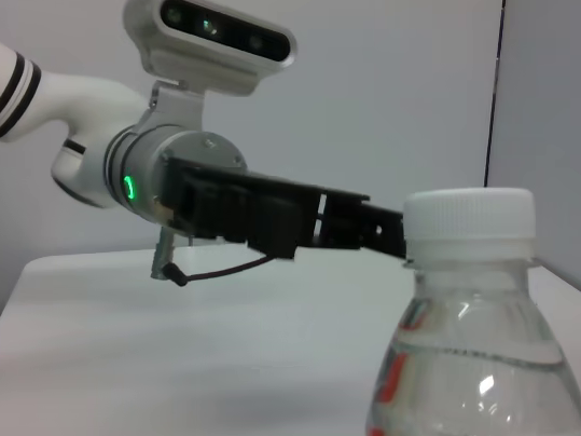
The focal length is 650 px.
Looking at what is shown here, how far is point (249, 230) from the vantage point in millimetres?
281

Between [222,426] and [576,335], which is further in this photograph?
[576,335]

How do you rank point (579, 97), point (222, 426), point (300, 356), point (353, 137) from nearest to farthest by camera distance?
point (222, 426) < point (300, 356) < point (579, 97) < point (353, 137)

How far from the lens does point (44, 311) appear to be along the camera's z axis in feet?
2.122

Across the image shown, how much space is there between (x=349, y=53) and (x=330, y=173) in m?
0.149

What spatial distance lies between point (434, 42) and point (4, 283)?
0.599 m

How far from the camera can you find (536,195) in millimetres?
774

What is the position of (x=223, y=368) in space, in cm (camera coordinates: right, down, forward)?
(-5.6, 12.5, 54.5)

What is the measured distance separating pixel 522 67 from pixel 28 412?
0.642m

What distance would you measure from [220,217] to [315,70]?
540 millimetres

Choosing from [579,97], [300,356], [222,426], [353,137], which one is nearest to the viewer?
[222,426]

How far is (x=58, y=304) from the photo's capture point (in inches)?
25.99

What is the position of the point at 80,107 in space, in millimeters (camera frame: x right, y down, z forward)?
(-141, -74, 443)

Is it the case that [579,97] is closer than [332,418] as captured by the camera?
No

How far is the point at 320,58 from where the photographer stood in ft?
2.577

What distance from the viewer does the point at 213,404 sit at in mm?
497

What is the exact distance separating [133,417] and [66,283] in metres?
0.273

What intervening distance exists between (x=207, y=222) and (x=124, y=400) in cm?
27.4

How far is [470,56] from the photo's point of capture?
0.823 m

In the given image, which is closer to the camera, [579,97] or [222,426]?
[222,426]

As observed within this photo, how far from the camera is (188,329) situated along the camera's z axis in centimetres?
61.0

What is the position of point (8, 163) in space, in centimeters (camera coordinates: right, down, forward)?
(-32.1, -6.2, 75.6)

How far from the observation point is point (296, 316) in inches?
24.99
